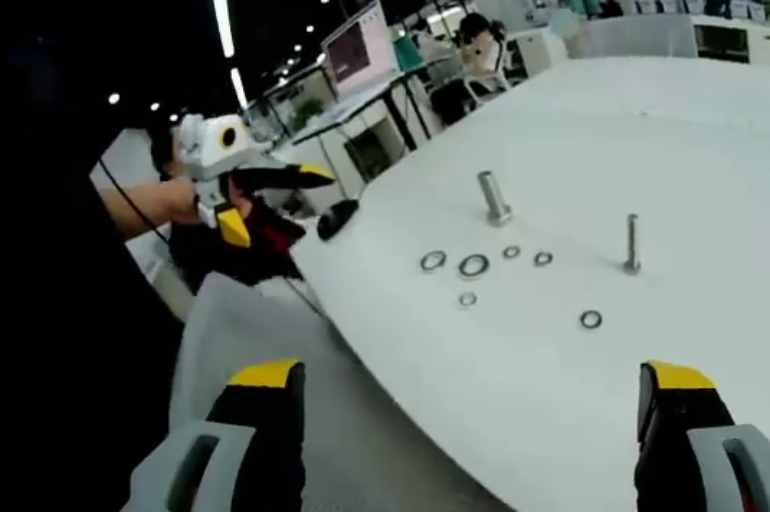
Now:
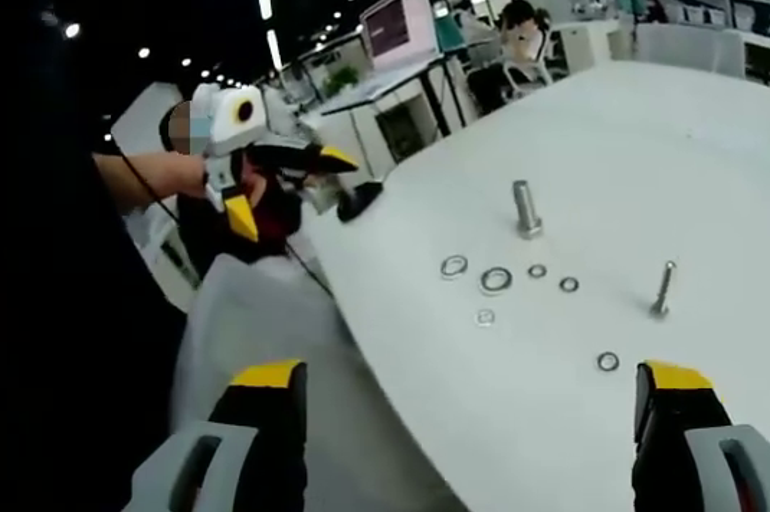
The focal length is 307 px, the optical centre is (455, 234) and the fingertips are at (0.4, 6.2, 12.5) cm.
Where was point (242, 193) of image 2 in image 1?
[233, 207]
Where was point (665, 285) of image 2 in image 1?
[632, 239]
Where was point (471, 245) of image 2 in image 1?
[447, 239]
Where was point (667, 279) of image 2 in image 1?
[632, 233]
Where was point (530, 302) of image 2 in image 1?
[508, 281]
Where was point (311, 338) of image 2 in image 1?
[306, 350]
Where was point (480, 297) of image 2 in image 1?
[460, 283]
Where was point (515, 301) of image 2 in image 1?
[494, 281]
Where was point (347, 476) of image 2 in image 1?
[346, 480]
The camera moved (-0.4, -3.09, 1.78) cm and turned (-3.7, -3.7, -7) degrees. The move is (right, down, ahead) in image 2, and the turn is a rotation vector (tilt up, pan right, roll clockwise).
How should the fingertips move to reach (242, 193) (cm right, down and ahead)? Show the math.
Match in image 1: (233, 207)
Lens distortion: too large to triangulate
Depth ≈ 25.0 cm
Right of the camera ≈ -21.2 cm
Down from the camera ≈ -4.1 cm
Offset = (right, down, depth) - fingertips = (-21.2, -4.1, 25.0) - (0.4, 6.2, 12.5) = (-21.6, -10.3, 12.5) cm
Between the fingers? no
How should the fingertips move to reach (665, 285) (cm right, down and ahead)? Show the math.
Match in image 1: (632, 239)
Lens distortion: too large to triangulate
Depth ≈ 19.5 cm
Right of the camera ≈ 16.3 cm
Down from the camera ≈ 4.0 cm
Offset = (right, down, depth) - fingertips = (16.3, 4.0, 19.5) - (0.4, 6.2, 12.5) = (15.9, -2.2, 7.0) cm
Between the fingers? no
